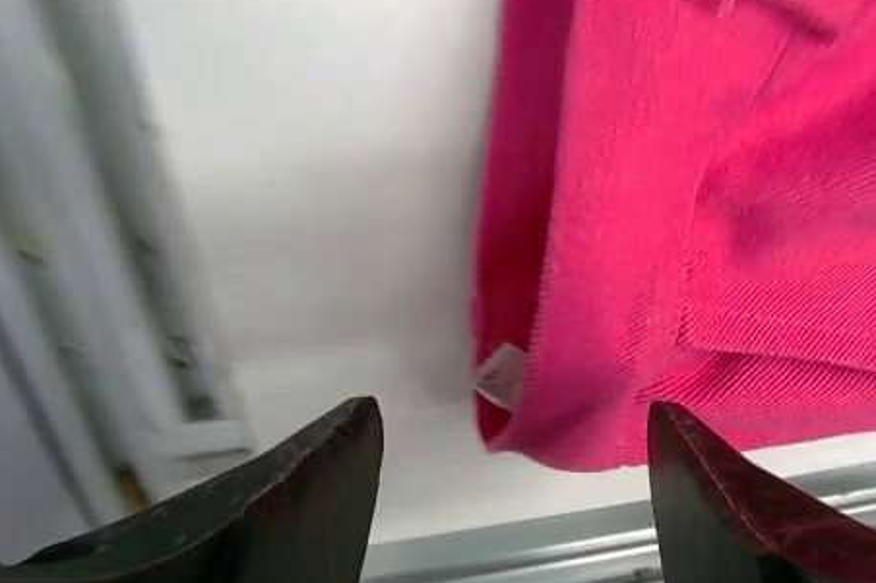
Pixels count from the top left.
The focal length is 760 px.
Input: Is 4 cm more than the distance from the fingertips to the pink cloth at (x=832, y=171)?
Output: No
